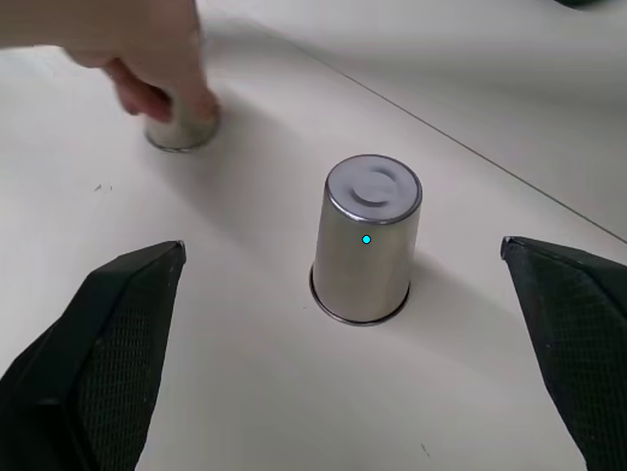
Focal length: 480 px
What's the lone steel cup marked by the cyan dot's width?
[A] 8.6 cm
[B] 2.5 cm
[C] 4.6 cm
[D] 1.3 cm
C
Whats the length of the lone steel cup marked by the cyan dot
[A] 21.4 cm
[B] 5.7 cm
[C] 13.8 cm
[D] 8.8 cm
D
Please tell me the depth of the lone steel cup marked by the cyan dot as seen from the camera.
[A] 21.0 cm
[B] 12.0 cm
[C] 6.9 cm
A
